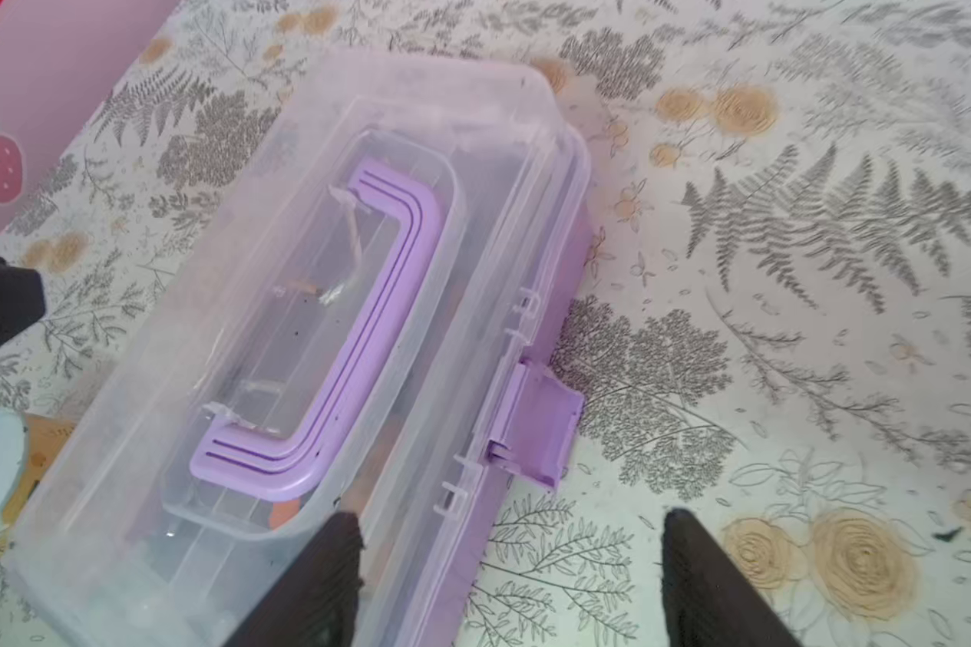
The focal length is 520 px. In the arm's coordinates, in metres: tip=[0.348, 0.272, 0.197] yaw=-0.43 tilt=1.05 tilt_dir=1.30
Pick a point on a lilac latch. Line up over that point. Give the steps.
Lilac latch: pixel (536, 429)
Going straight down, the gripper lands at: (609, 571)
Offset right in the image ≈ -0.025 m
Offset up in the image ≈ 0.055 m
Image right, in the arm's axes = (cos(yaw), sin(yaw)) = (cos(-0.43), sin(-0.43)) = (0.909, -0.417)
Image up, in the arm's axes = (-sin(yaw), cos(yaw)) = (0.417, 0.909)
Move = offset right · image right + offset up · image up = -0.025 · (0.909, -0.417) + 0.055 · (0.417, 0.909) = (0.000, 0.060) m
Target = tip + move = (0.348, 0.272) + (0.000, 0.060) = (0.348, 0.332) m
Length of the move = √(0.000² + 0.060²) = 0.060 m
Lined up before the move (within 0.02 m)? 0.060 ≥ 0.02, so no
